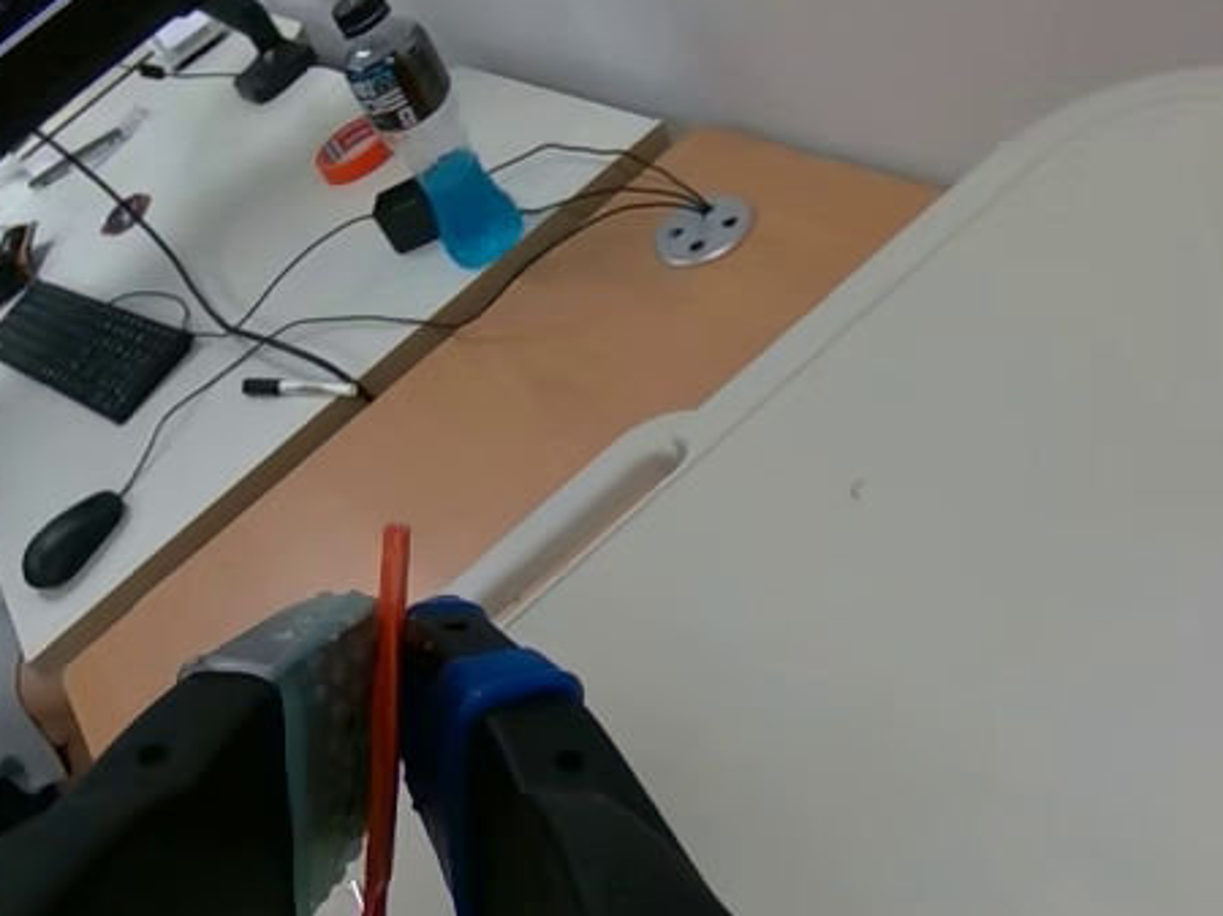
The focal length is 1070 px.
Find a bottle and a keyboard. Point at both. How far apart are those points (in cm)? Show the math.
Bottle: pixel (400, 77), depth ≈ 77.2 cm
Keyboard: pixel (91, 349), depth ≈ 110.9 cm
Difference across the image ≈ 37.3 cm
Depth difference = 110.9 − 77.2 = 33.7 cm
Straight-line distance = √(difference across the image² + depth difference²) = √(37.3² + 33.7²) = 50.3 cm
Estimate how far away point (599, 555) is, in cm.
35.8
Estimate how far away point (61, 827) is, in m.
0.077
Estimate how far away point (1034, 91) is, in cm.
60.2
